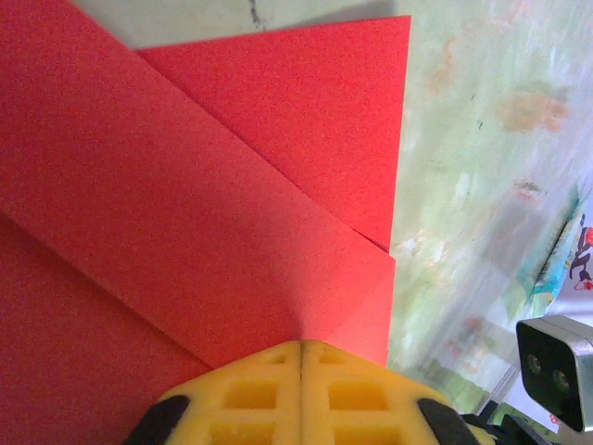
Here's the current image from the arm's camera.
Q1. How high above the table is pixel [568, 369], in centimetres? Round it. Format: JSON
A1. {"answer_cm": 5}

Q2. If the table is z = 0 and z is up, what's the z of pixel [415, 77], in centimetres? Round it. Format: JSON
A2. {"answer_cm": 0}

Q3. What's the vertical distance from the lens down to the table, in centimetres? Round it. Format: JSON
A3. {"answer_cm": 5}

